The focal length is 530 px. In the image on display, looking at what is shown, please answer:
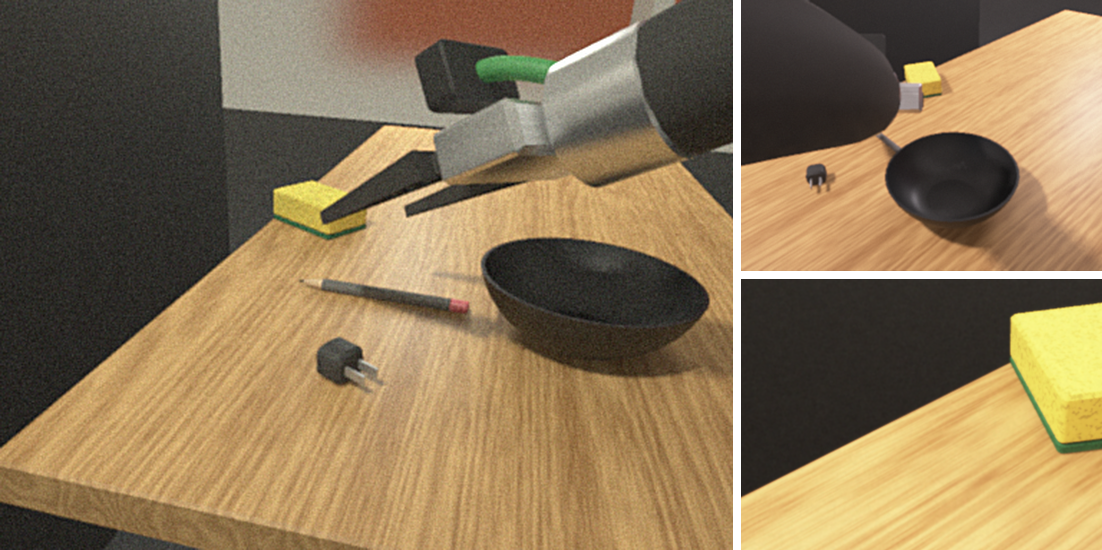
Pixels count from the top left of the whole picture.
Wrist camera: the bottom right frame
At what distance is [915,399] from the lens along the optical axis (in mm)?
819

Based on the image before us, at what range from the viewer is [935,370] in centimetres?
81.8

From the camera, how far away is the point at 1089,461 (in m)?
0.27

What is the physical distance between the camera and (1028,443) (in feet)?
0.91

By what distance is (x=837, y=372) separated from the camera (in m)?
0.70

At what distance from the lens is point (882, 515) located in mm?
245

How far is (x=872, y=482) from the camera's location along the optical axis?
26.3 centimetres
